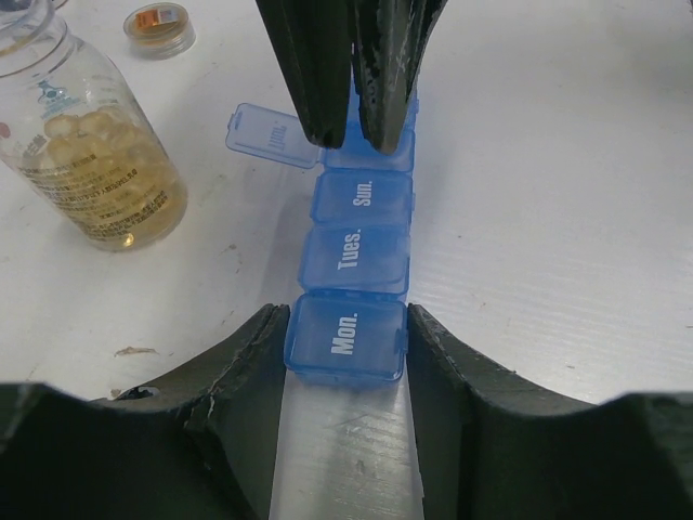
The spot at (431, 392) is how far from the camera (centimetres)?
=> approx. 10.1 cm
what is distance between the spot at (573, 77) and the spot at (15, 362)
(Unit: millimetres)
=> approx. 301 mm
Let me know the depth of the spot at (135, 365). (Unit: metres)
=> approx. 0.161 m
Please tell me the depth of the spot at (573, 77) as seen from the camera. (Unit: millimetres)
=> approx. 234 mm
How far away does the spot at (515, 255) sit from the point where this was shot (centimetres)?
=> approx. 17.8 cm
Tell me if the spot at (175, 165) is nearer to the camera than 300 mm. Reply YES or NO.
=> YES
